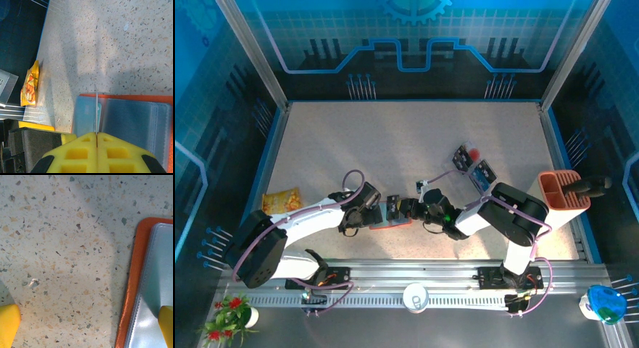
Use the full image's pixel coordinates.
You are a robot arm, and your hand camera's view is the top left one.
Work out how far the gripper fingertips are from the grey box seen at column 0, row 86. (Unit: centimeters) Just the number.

13.7

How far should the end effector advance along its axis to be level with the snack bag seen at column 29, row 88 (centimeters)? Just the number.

29.3

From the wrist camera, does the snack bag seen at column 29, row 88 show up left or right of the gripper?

left

